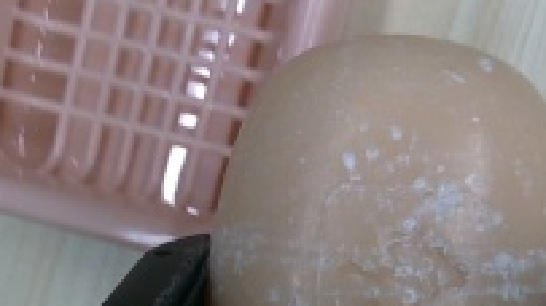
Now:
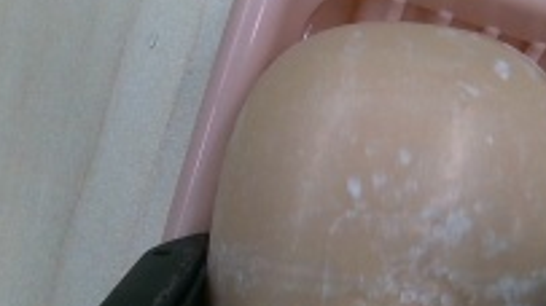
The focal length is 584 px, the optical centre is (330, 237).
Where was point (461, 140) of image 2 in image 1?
moved
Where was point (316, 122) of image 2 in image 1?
moved
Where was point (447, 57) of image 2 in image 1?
moved
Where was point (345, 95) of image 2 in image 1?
moved
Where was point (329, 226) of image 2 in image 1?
moved
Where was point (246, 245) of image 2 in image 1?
moved
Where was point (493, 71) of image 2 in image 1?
moved
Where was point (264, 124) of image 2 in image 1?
moved
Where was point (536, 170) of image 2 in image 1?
moved
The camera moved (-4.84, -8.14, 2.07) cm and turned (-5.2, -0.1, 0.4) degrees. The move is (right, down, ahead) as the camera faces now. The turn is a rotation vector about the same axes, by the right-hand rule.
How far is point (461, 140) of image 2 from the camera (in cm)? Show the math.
Same point in image 1: it moved, so can't triangulate
Estimated depth ≈ 7.3 cm
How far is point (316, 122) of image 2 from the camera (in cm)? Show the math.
Same point in image 1: it moved, so can't triangulate
Estimated depth ≈ 7.4 cm
